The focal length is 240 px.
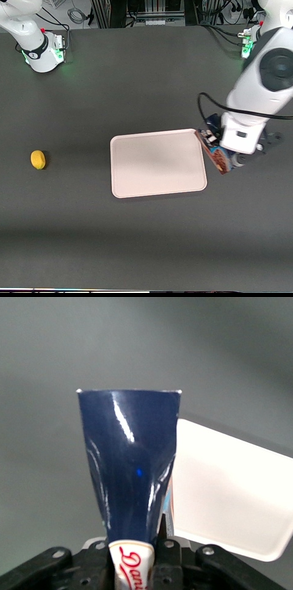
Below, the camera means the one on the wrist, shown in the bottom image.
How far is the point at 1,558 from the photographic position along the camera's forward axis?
21.10 inches

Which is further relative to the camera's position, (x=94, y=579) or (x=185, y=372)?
(x=185, y=372)

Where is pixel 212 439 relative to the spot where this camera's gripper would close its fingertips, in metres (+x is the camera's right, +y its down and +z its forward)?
(0.138, -0.064, 0.309)

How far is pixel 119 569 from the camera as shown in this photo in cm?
9.9

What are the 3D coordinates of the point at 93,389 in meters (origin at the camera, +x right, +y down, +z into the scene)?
(-0.101, -0.103, 0.458)

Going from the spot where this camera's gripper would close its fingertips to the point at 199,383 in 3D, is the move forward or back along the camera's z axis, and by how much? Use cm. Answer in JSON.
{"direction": "forward", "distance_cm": 29.2}

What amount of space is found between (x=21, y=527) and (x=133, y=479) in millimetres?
525

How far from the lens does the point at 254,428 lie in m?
0.463

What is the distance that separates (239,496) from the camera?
0.494 m

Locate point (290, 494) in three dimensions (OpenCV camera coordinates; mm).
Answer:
(307, 110, 489)

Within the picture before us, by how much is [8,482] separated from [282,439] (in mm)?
569

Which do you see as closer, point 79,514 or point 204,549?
point 204,549

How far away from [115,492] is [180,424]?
0.382 metres

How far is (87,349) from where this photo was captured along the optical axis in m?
0.447

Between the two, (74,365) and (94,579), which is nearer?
(94,579)

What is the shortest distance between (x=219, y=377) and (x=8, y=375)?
0.402m

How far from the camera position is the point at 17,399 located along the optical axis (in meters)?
0.467

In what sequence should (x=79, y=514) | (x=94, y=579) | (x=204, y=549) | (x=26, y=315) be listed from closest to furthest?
1. (x=94, y=579)
2. (x=204, y=549)
3. (x=26, y=315)
4. (x=79, y=514)

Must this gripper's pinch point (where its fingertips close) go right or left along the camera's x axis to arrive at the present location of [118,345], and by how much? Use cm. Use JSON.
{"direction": "left", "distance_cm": 4.5}

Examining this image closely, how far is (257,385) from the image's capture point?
1.464 feet

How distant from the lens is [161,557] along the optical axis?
104 millimetres

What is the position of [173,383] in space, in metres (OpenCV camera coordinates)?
(0.053, -0.116, 0.456)

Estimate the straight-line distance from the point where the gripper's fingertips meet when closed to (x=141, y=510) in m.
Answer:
0.068

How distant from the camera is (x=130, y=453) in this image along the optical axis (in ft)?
0.326

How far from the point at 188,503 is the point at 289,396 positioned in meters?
0.292

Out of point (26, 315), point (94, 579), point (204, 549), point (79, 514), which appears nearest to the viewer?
point (94, 579)
